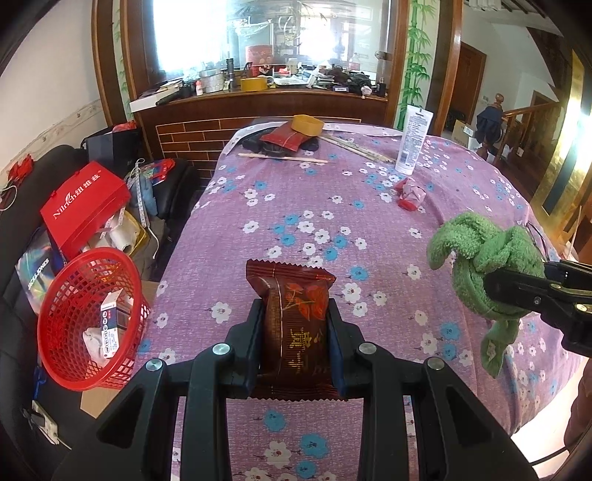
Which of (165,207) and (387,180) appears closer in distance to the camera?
(387,180)

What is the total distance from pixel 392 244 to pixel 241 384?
0.297 m

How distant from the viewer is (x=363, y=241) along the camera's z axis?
315 mm

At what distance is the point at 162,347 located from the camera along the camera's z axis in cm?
19.6

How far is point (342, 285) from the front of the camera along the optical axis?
0.870ft

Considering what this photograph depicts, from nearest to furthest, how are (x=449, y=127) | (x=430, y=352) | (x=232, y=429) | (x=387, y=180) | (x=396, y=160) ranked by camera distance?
(x=232, y=429) < (x=430, y=352) < (x=387, y=180) < (x=396, y=160) < (x=449, y=127)

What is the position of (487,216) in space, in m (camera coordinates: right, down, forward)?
(0.438, -0.068, 0.375)

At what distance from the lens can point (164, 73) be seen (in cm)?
80.7

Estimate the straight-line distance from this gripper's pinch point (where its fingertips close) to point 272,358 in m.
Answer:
0.046

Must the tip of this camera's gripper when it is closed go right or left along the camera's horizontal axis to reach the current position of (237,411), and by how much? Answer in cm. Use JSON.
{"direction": "left", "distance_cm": 5.2}

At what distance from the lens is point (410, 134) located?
39.7cm

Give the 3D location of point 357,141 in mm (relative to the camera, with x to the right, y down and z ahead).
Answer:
(170, -285, 554)

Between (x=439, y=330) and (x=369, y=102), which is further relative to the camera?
(x=369, y=102)

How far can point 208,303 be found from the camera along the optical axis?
9.48 inches

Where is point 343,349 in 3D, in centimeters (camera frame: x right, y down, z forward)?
(1.9, 3.9, 7.8)

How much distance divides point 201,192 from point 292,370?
1.159 meters

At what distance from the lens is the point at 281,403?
0.562ft

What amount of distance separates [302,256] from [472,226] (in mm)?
210

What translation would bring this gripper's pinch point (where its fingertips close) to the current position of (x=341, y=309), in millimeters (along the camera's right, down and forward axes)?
(52, 35, 113)

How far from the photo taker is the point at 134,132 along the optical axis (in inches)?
32.20

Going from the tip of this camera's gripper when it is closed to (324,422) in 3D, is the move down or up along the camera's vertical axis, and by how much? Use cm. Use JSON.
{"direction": "down", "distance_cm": 12.3}

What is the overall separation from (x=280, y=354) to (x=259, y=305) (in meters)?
0.027

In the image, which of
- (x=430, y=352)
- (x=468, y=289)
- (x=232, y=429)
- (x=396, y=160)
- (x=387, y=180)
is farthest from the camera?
(x=396, y=160)

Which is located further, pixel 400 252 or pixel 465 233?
pixel 400 252

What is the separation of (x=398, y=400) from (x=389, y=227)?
0.317 m

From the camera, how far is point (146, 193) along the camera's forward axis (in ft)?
2.542

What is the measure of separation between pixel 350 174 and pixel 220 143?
72.2cm
